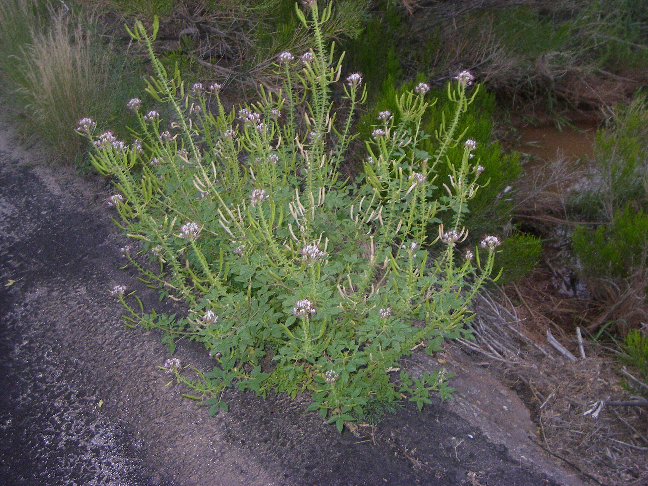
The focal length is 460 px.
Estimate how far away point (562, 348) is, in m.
2.78
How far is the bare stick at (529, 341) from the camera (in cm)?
279.9
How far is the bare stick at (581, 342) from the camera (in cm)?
285.2
